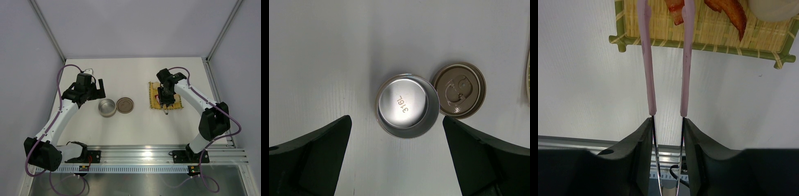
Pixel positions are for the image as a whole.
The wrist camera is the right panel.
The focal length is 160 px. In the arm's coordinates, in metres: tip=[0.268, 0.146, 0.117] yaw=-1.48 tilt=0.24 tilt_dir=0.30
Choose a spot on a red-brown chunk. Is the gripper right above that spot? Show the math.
Red-brown chunk: at (676, 10)
Where the gripper would land: (672, 69)
Error right in the picture ≈ 0.004 m
Error up in the picture ≈ 0.081 m
Picture right, in the arm's axes = (cos(yaw), sin(yaw)) = (cos(-1.48), sin(-1.48)) = (0.091, -0.996)
Picture up, in the arm's axes = (-sin(yaw), cos(yaw)) = (0.996, 0.091)
Move = error right × picture right + error up × picture up = 0.004 × (0.091, -0.996) + 0.081 × (0.996, 0.091) = (0.081, 0.003) m
Goal = tip + move = (0.268, 0.146) + (0.081, 0.003) = (0.349, 0.149) m
Length of the move = √(0.081² + 0.003²) = 0.081 m
Lined up (within 0.02 m)? 0.081 ≥ 0.02, so no
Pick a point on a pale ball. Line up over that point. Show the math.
Pale ball: at (774, 8)
Where the gripper would land: (672, 69)
Error right in the picture ≈ 0.098 m
Error up in the picture ≈ 0.083 m
Picture right, in the arm's axes = (cos(yaw), sin(yaw)) = (cos(-1.48), sin(-1.48)) = (0.091, -0.996)
Picture up, in the arm's axes = (-sin(yaw), cos(yaw)) = (0.996, 0.091)
Move = error right × picture right + error up × picture up = 0.098 × (0.091, -0.996) + 0.083 × (0.996, 0.091) = (0.092, -0.090) m
Goal = tip + move = (0.268, 0.146) + (0.092, -0.090) = (0.360, 0.056) m
Length of the move = √(0.092² + (-0.090)²) = 0.129 m
Lined up before moving (within 0.02 m)? 0.129 ≥ 0.02, so no
